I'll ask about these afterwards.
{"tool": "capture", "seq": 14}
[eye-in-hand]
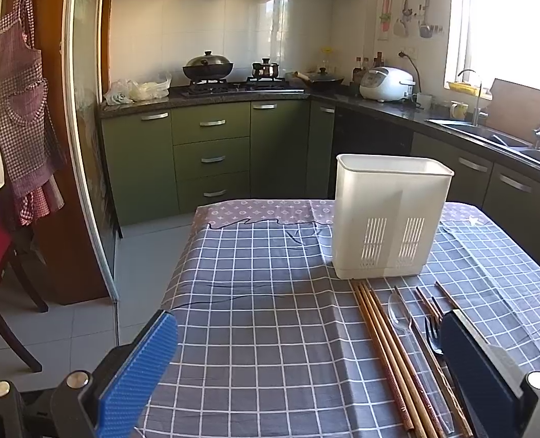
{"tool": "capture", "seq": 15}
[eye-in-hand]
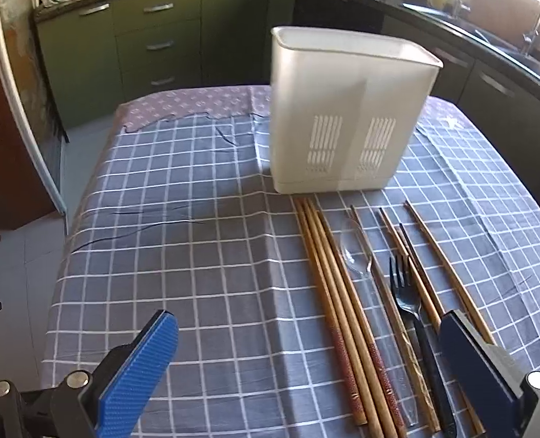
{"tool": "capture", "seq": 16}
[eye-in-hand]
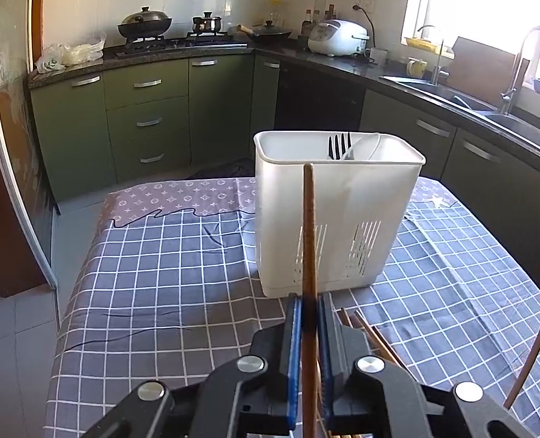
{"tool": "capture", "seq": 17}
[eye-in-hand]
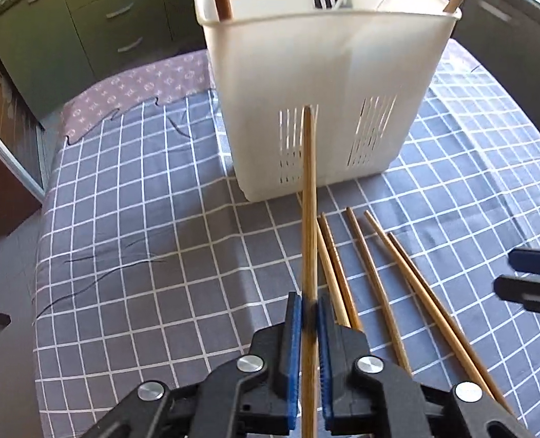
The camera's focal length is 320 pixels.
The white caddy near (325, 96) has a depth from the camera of 17.0 cm.
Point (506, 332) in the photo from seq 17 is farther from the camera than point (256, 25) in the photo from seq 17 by 7.0 cm.
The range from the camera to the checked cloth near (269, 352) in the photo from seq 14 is 31.4 cm.
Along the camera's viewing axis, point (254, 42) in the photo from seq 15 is 172.3 cm out.
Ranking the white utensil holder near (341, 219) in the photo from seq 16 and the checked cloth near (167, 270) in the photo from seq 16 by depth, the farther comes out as the checked cloth.
